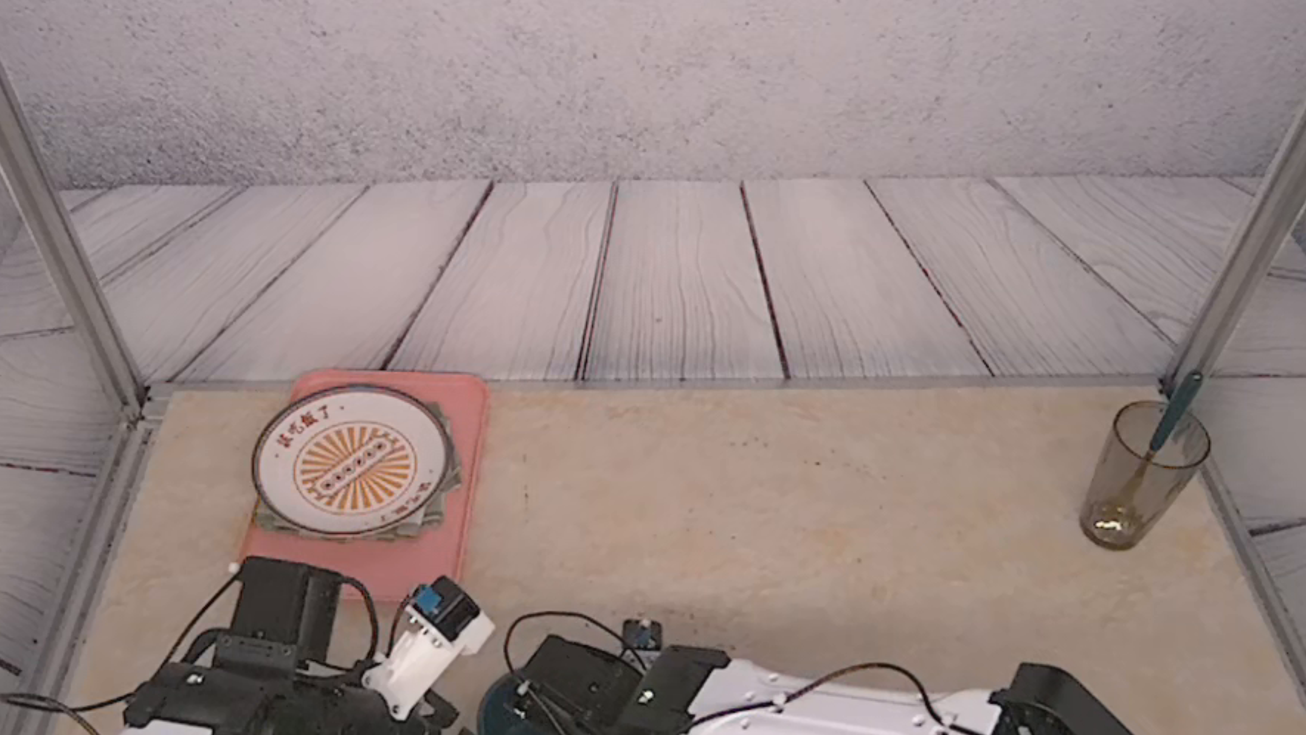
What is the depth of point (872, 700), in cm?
58.3
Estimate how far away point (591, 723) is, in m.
0.711
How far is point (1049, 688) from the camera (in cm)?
53.7
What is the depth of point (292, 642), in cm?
66.7
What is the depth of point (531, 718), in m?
0.732
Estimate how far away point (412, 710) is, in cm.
72.9
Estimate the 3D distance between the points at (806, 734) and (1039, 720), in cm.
11.5
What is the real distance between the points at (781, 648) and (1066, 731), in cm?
50.9
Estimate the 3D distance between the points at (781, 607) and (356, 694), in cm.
46.2
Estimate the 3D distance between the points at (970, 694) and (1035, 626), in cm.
53.4
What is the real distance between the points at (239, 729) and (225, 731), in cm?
0.8
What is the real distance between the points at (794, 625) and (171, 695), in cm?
60.2
